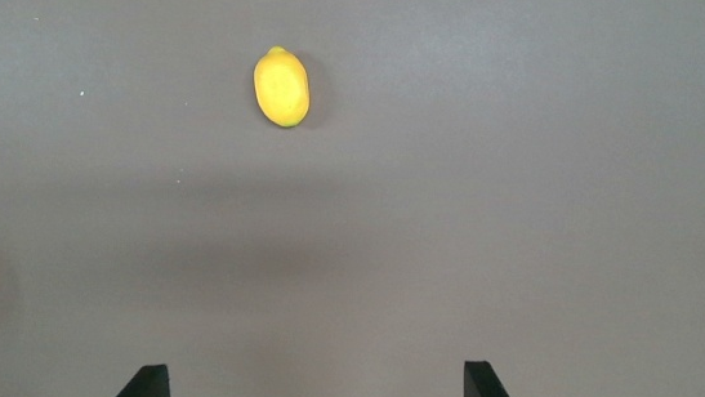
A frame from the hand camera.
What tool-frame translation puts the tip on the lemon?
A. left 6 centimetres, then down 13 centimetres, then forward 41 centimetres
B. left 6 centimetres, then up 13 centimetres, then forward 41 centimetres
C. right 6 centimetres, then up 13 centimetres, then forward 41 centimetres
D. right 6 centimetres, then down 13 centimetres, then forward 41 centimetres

B

